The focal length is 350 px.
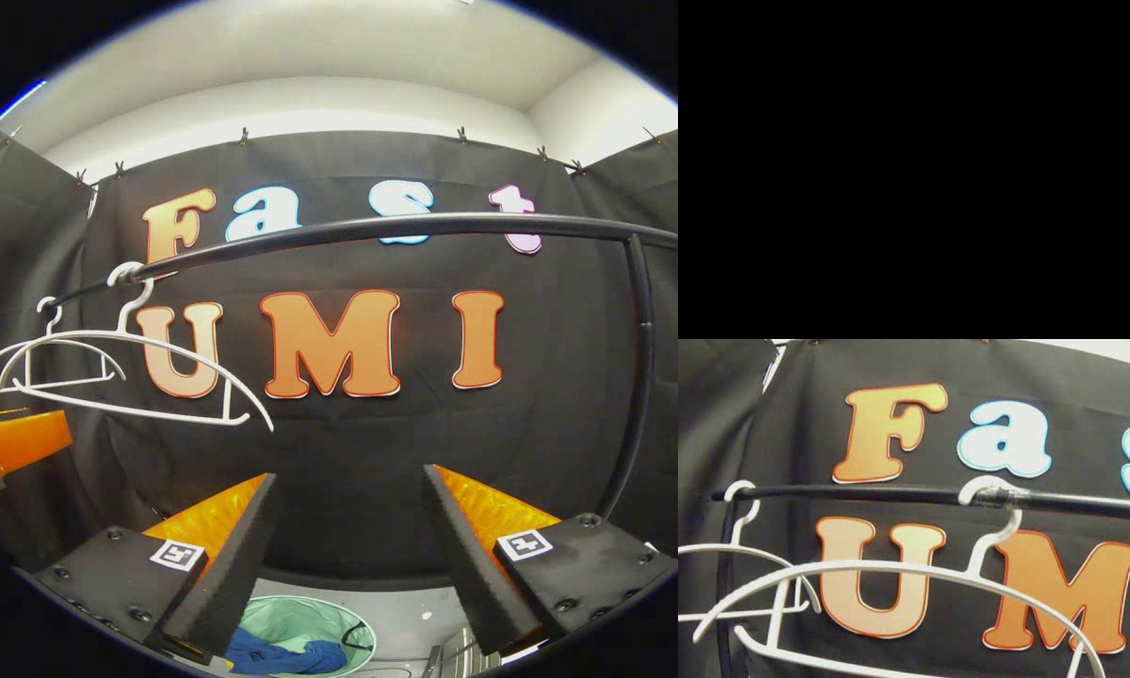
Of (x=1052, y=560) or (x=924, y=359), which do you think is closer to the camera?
(x=1052, y=560)

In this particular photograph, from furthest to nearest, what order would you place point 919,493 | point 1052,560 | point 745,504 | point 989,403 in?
point 989,403 > point 1052,560 > point 745,504 > point 919,493

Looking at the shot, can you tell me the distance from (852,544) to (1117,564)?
2.104 feet

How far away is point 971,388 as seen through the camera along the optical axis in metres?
0.874

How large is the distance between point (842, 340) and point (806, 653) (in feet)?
3.529

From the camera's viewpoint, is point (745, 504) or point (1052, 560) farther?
point (1052, 560)

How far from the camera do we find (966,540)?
76.7cm

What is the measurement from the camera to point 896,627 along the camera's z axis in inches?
30.78

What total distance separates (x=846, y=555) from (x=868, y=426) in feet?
1.265

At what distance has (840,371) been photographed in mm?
979

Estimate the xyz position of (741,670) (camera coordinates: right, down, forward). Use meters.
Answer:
(-0.511, 0.470, 0.799)

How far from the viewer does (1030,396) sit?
0.824 m

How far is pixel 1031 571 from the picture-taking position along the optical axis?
0.696m

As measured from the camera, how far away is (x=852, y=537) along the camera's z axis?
85.3 cm

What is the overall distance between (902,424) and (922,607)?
0.527 meters

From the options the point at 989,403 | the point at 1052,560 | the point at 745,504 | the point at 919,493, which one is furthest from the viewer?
the point at 989,403

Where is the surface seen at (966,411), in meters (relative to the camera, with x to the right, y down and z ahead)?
(0.146, -0.289, 0.856)

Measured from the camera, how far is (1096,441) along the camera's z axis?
2.388ft

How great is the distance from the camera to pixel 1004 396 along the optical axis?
0.842 m

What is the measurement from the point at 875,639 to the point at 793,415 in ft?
2.473

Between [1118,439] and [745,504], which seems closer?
[745,504]

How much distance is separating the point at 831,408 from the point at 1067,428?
648 mm

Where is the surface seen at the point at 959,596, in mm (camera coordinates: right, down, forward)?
(124, 229, 752)
